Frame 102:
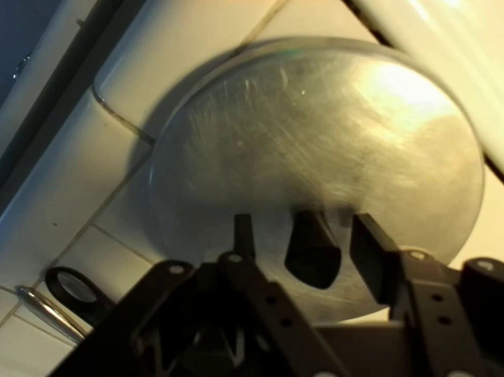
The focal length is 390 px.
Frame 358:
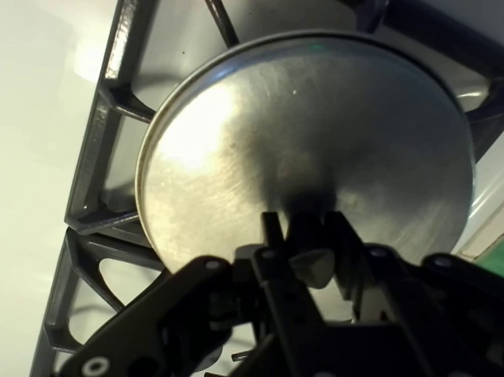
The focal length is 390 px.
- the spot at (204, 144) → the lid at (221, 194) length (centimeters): 2.5
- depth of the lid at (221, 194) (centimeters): 16.7
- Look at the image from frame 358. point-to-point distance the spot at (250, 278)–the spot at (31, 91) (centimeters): 21.1
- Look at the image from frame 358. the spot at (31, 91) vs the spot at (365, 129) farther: spot at (31, 91)
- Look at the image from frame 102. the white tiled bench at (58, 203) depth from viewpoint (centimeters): 20.5
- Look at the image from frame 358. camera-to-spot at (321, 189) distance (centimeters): 16.6
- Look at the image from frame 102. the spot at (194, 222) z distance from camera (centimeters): 18.2
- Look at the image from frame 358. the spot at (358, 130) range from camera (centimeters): 15.3
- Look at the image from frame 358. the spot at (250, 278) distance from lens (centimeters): 12.2
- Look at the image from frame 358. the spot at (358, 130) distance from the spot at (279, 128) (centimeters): 3.1
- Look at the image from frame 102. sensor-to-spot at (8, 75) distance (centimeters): 109.4
